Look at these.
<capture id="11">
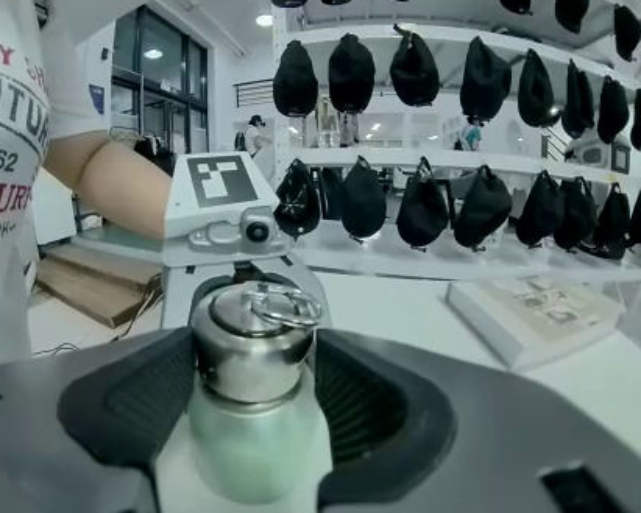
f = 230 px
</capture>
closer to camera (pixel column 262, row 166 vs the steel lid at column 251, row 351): the steel lid at column 251, row 351
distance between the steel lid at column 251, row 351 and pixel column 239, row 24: 6.55 metres
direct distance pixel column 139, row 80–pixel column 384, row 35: 4.51 metres
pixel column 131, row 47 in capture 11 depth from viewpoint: 2.22 metres
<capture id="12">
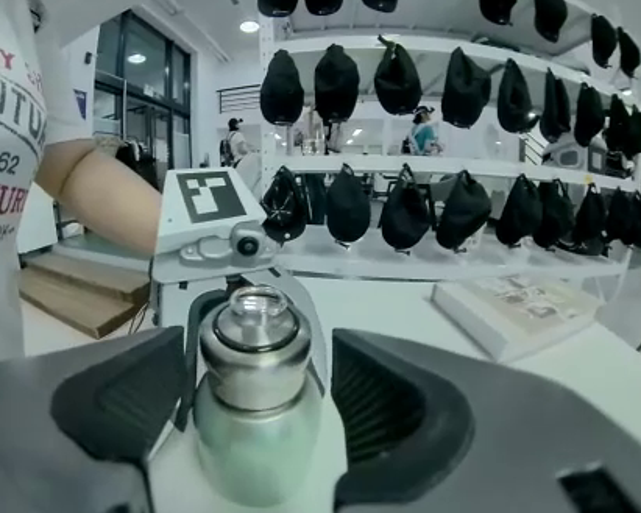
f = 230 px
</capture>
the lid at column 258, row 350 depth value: 0.09 metres
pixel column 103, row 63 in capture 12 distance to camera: 1.94 metres
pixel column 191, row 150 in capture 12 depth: 4.95 metres
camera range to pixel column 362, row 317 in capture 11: 0.35 metres
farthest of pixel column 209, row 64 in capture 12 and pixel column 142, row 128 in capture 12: pixel column 209, row 64 in capture 12
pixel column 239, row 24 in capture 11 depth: 3.58 metres
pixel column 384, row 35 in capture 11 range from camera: 0.57 metres
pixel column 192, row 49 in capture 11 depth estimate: 3.66 metres
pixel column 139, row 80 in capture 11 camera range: 2.57 metres
